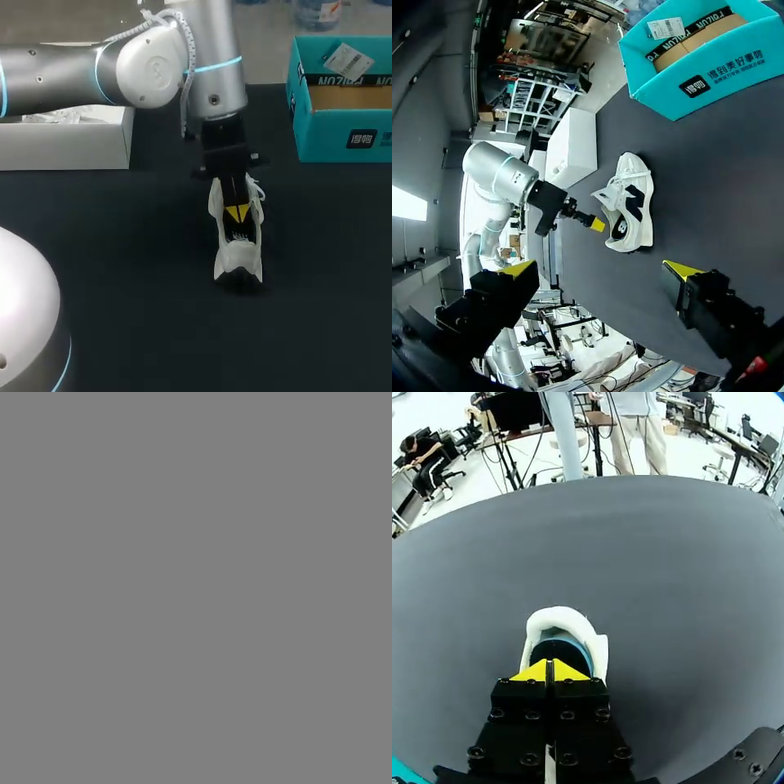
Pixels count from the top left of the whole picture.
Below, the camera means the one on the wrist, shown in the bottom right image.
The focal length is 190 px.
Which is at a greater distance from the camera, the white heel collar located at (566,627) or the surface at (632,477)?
That's the surface at (632,477).
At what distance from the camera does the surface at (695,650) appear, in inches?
I'd say 9.0 inches.
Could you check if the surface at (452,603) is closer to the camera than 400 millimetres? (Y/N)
Y
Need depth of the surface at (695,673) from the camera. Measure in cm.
Maybe 21.4 centimetres.
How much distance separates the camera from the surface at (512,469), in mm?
Roughly 1098 millimetres.
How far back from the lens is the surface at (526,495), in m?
About 0.394 metres from the camera.
